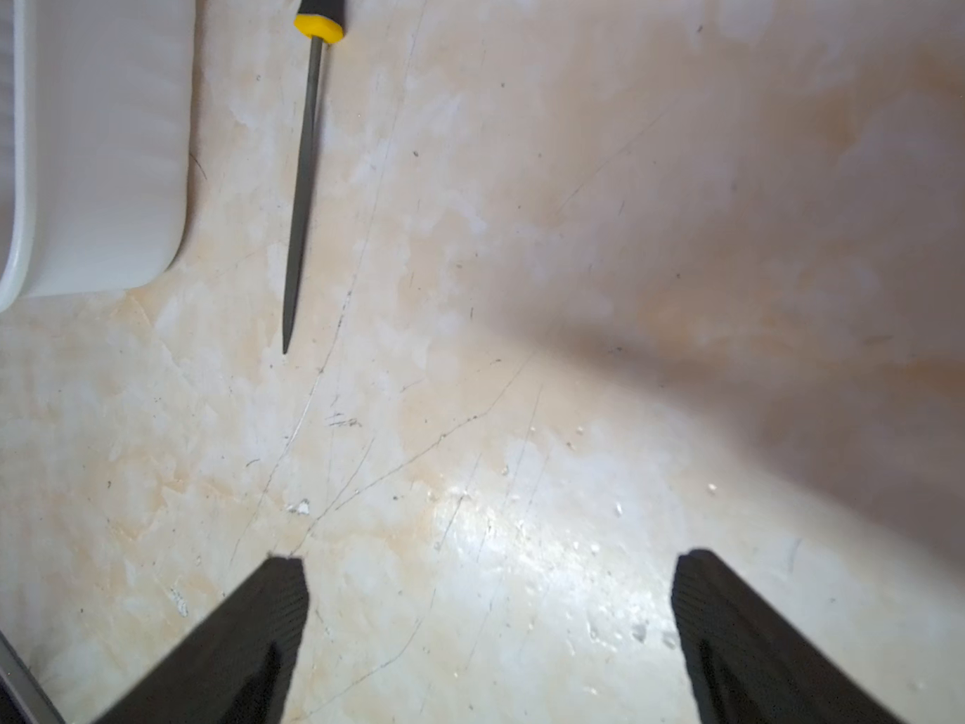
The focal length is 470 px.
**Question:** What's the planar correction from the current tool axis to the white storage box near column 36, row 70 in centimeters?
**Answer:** 15.4 cm left / 8.8 cm up

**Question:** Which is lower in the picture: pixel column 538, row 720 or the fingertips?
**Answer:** pixel column 538, row 720

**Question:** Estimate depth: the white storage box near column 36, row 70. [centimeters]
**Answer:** 16.0 cm

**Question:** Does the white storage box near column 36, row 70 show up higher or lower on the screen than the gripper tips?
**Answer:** higher

